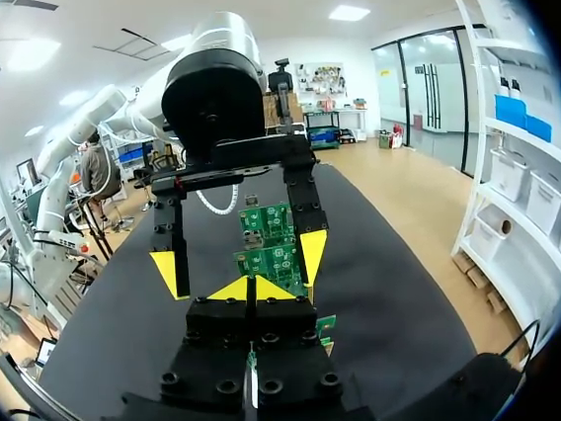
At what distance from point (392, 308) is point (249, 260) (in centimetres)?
22.1

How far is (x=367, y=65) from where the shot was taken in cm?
359.8

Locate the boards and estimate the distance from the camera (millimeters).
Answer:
(275,260), 187 millimeters

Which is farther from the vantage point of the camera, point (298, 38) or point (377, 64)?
point (377, 64)

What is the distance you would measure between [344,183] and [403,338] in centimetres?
49.8

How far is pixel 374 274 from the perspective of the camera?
30.8 cm

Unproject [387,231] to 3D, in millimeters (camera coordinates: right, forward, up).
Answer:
(226, 396, -45)

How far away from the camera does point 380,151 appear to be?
340.6 centimetres

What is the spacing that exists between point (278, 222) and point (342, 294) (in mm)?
152

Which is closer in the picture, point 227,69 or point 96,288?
point 227,69

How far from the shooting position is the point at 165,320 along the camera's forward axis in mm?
260

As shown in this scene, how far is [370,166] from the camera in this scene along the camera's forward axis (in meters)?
2.820

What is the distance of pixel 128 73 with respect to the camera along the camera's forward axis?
303.9cm

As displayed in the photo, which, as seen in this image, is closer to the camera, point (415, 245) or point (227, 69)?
point (227, 69)

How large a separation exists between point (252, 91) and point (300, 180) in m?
0.074

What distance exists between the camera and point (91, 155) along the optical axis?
4.838 ft

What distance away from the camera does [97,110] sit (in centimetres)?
37.4

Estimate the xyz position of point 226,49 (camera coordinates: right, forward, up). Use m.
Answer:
(-0.032, 0.103, 0.105)
